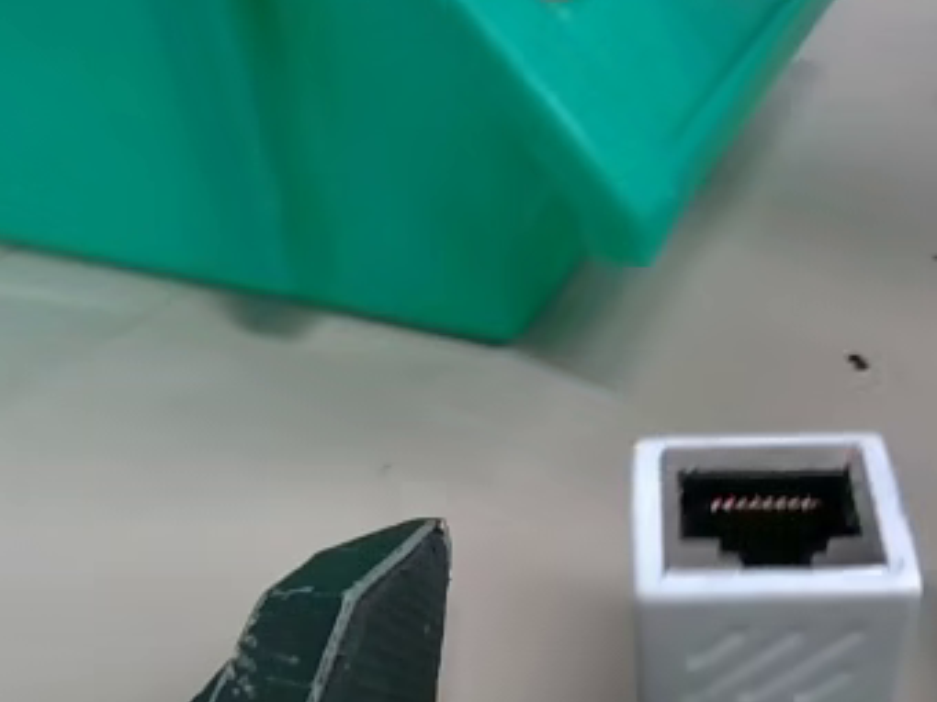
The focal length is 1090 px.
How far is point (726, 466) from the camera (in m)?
0.091
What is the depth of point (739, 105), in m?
0.154
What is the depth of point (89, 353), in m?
0.155
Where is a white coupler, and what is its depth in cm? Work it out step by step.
Position in the image: (770, 640)
Edge pixels: (636, 649), (904, 644)
Apparent size = √((904 - 636)² + (649 - 644)²) = 268 px
Real size ≈ 2.0 cm
Distance = focal length × real size / apparent size = 1090 × 2.0 / 268 = 8.1 cm
